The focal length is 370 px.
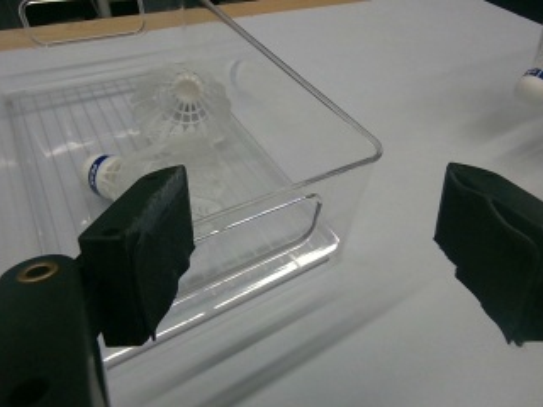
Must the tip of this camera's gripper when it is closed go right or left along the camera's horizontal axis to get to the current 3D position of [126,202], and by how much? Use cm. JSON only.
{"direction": "left", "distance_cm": 4.9}

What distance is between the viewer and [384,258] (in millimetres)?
217

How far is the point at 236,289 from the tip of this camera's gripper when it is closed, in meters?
0.100

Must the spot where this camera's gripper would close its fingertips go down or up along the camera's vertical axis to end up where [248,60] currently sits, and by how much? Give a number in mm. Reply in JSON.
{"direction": "up", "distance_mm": 104}

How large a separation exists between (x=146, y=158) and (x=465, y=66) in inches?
15.53

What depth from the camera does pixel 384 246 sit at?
8.80 inches

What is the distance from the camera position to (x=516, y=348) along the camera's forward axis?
18.2cm

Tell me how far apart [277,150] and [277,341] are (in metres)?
0.148

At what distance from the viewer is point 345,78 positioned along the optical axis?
1.210 ft

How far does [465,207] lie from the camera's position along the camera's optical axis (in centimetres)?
8.7

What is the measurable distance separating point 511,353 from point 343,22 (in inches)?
17.29

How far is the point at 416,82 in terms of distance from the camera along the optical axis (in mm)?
378

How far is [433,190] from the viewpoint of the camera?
26.2 cm

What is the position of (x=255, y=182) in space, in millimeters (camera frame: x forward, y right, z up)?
(254, -11, 15)

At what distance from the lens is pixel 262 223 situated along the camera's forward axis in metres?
0.230

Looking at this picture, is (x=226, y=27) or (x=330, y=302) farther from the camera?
(x=226, y=27)

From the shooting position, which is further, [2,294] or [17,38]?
[17,38]

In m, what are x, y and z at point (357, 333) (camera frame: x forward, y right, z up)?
(0.184, 0.044, -0.066)

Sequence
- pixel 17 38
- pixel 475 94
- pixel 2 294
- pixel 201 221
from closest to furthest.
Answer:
1. pixel 2 294
2. pixel 201 221
3. pixel 17 38
4. pixel 475 94

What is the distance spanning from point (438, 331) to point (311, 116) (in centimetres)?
13.5

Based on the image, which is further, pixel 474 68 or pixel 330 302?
pixel 474 68

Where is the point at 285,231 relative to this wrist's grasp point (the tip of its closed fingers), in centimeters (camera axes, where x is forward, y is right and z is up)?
(11.4, -0.7, -1.1)

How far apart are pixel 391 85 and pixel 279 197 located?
0.280 metres

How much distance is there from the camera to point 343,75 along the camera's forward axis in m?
0.374

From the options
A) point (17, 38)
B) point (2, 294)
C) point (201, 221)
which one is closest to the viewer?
point (2, 294)

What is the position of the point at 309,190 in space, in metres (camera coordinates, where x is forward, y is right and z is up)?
(0.150, 0.016, 0.005)
